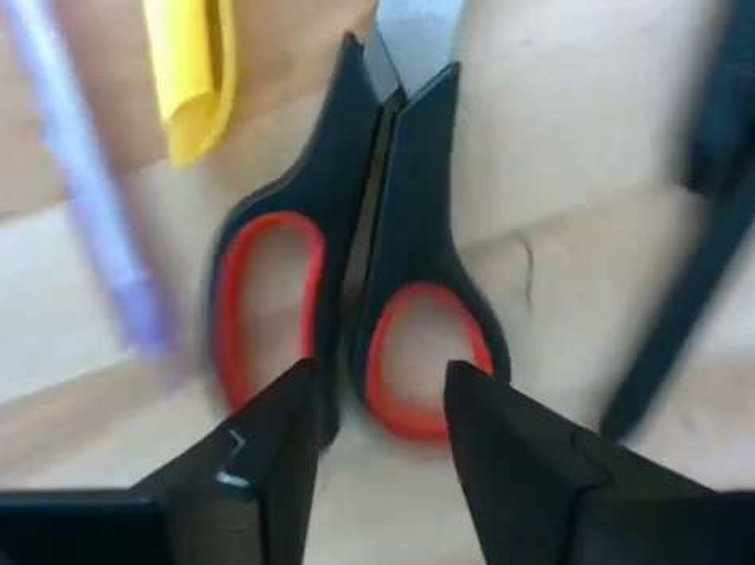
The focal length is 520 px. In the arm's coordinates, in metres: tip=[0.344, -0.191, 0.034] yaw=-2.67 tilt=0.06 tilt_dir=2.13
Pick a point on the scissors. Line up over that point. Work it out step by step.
Scissors: pixel (386, 121)
Going straight down, the gripper lands at: (376, 335)
Gap right in the image ≈ 0.001 m
Gap up in the image ≈ 0.051 m
Image right, in the arm's axes = (cos(yaw), sin(yaw)) = (cos(-2.67), sin(-2.67)) = (-0.891, -0.454)
Image up, in the arm's axes = (-sin(yaw), cos(yaw)) = (0.454, -0.891)
Move = gap right × image right + gap up × image up = 0.001 × (-0.891, -0.454) + 0.051 × (0.454, -0.891) = (0.022, -0.046) m
New position = tip + move = (0.344, -0.191) + (0.022, -0.046) = (0.366, -0.237) m
Length of the move = √(0.022² + (-0.046)²) = 0.051 m
Lined up before moving (within 0.02 m)? 0.051 ≥ 0.02, so no
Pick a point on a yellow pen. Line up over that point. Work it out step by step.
Yellow pen: pixel (195, 85)
Going straight down, the gripper lands at: (376, 335)
Gap right in the image ≈ -0.040 m
Gap up in the image ≈ 0.058 m
Image right, in the arm's axes = (cos(yaw), sin(yaw)) = (cos(-2.67), sin(-2.67)) = (-0.891, -0.454)
Image up, in the arm's axes = (-sin(yaw), cos(yaw)) = (0.454, -0.891)
Move = gap right × image right + gap up × image up = -0.040 × (-0.891, -0.454) + 0.058 × (0.454, -0.891) = (0.062, -0.034) m
New position = tip + move = (0.344, -0.191) + (0.062, -0.034) = (0.406, -0.225) m
Length of the move = √(0.062² + (-0.034)²) = 0.071 m
Lined up before moving (within 0.02 m)? 0.071 ≥ 0.02, so no
